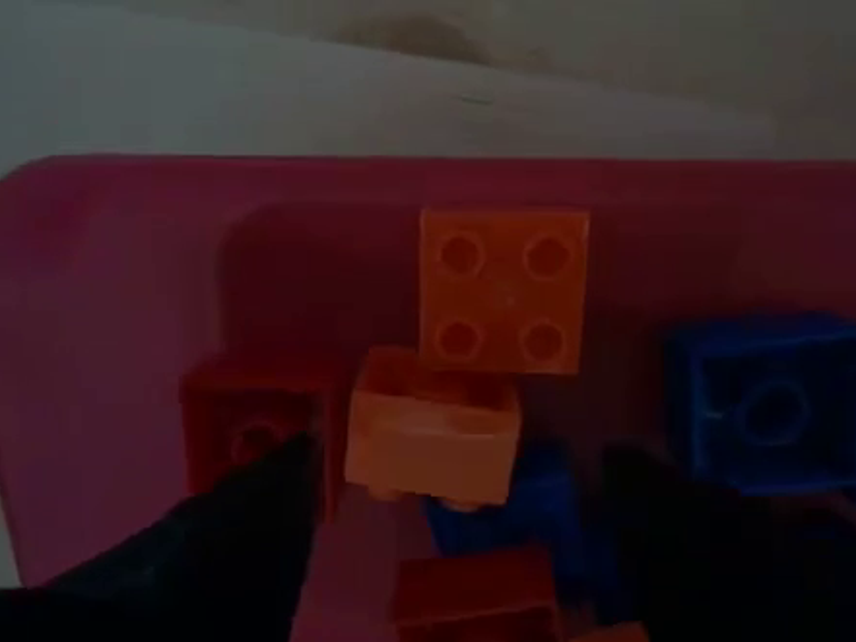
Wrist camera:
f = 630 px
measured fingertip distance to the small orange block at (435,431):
0.009 meters
